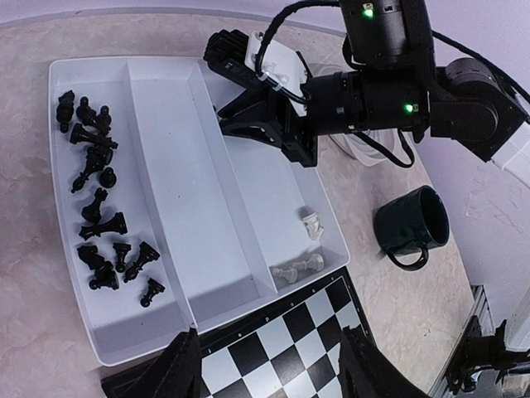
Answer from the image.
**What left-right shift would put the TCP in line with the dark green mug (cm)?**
right 19.4

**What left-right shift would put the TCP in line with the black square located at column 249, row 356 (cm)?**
left 1.5

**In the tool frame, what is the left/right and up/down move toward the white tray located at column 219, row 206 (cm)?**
left 4.6, then down 4.6

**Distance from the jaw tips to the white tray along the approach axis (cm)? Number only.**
19.4

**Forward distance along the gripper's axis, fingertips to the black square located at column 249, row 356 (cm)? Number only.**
8.7

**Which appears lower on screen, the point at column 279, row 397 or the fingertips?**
the point at column 279, row 397

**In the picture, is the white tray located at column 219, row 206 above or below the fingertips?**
above

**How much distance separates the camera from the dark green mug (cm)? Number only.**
35.7

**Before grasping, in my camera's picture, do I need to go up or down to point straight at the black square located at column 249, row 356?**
down

